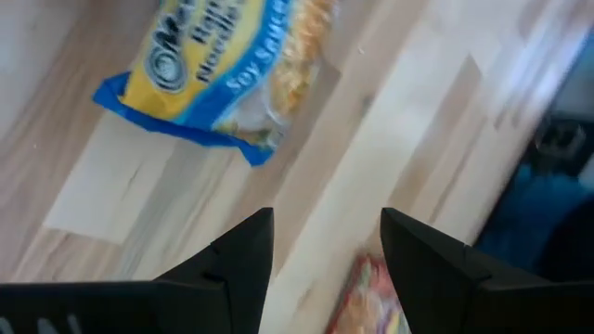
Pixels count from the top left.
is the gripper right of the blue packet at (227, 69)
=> Yes
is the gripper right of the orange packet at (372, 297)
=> No
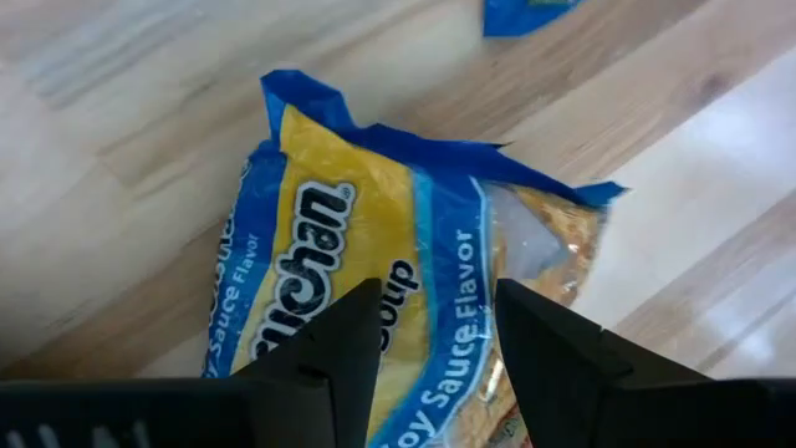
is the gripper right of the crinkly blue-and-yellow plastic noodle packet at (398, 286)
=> Yes
